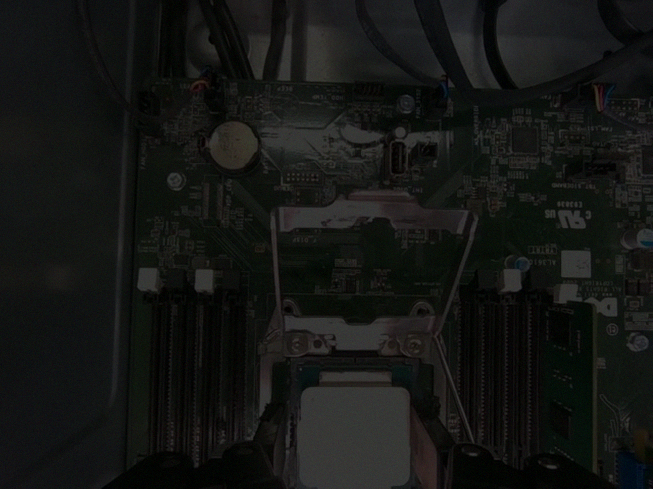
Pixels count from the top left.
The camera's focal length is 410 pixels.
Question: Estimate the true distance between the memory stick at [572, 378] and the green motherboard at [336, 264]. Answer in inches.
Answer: 3.8 inches

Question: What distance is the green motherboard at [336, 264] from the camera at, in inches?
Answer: 6.6 inches

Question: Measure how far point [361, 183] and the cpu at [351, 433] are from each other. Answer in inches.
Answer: 3.8 inches

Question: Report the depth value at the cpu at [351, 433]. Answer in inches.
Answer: 5.8 inches

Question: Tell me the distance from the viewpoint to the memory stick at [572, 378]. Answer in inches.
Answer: 5.7 inches

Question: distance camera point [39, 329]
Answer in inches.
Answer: 4.3 inches

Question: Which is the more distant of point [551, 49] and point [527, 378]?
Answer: point [551, 49]

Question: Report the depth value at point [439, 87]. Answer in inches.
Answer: 5.9 inches

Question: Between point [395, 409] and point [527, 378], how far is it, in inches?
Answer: 2.3 inches

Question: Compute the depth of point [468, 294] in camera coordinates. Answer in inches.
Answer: 6.5 inches

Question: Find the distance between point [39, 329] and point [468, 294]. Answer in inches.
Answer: 5.8 inches

